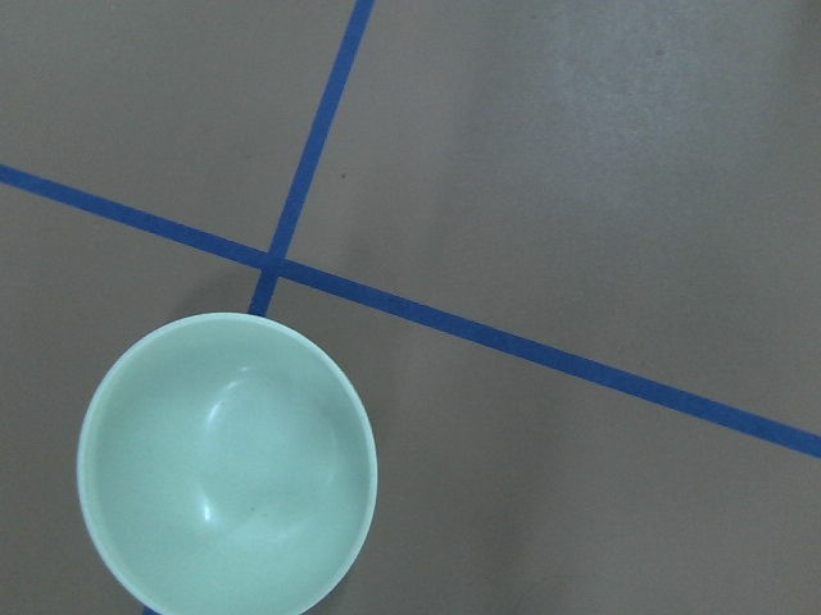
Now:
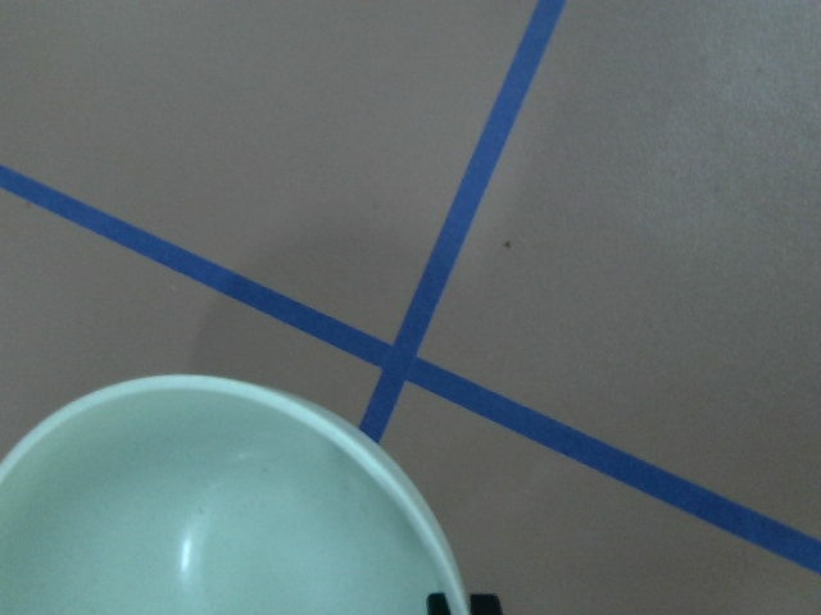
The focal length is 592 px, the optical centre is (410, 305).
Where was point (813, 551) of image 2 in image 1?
[549, 355]
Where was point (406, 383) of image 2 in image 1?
[279, 278]
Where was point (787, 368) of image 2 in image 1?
[525, 240]
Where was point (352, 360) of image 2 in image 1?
[238, 266]
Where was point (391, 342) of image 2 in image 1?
[266, 250]
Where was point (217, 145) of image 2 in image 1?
[124, 117]
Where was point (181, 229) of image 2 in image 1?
[99, 182]
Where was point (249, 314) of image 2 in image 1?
[158, 241]
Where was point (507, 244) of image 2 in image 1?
[343, 176]
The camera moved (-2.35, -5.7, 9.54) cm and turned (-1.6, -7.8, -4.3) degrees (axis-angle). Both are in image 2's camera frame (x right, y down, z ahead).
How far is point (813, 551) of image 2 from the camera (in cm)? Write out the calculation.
Match in image 1: (549, 355)
Lens distortion: small
Corrected for the turn = (549, 355) rotated by (1.6, 7.8, 4.3) degrees = (633, 354)
Shift in y = 354 - 551 = -197 px
Pixels from centre = 354 - 305 = 49 px
Depth = (focal length * move down - pixels from centre * move ahead) / shift = (592 * (-5.7) - 49 * 9.54) / (-197) = (-3374.4 - 467.46) / (-197) = -3841.86 / (-197) = 19.5 cm
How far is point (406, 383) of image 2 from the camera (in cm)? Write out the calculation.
Match in image 1: (279, 278)
Lens distortion: small
Corrected for the turn = (279, 278) rotated by (1.6, 7.8, 4.3) degrees = (364, 256)
Shift in y = 256 - 383 = -127 px
Pixels from centre = 256 - 305 = -49 px
Depth = (focal length * move down - pixels from centre * move ahead) / shift = (592 * (-5.7) - (-49) * 9.54) / (-127) = (-3374.4 - (-467.46)) / (-127) = -2906.94 / (-127) = 22.9 cm
